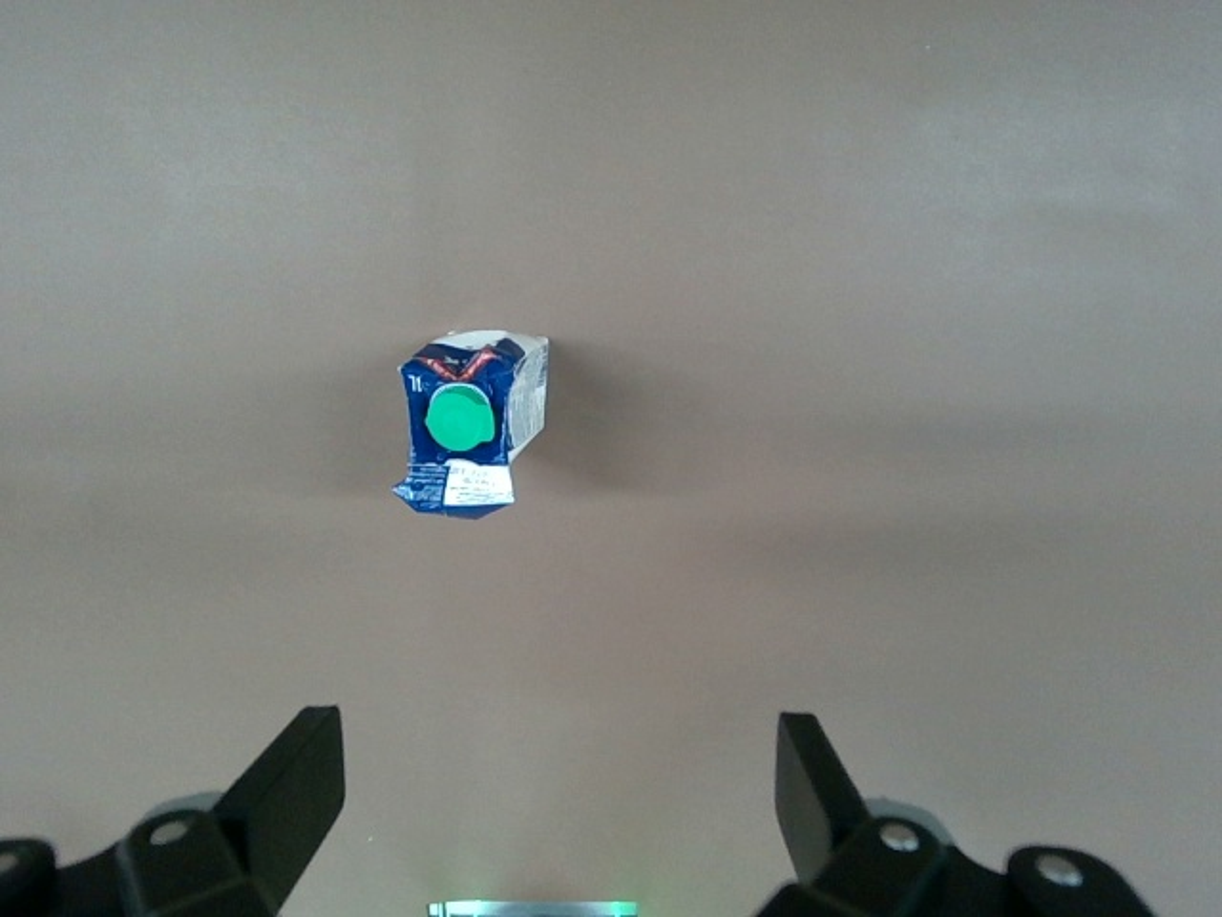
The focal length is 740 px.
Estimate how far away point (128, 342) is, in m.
0.55
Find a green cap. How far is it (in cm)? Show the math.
Location: (461, 421)
Endpoints: (426, 418), (493, 418)
Size in the image = 493 - 426 = 67 px
True size ≈ 3.4 cm
Depth = focal length · true size / size in the image = 740 · 3.4 / 67 = 37.6 cm
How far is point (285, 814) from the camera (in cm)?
12.4
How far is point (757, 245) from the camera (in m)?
0.54
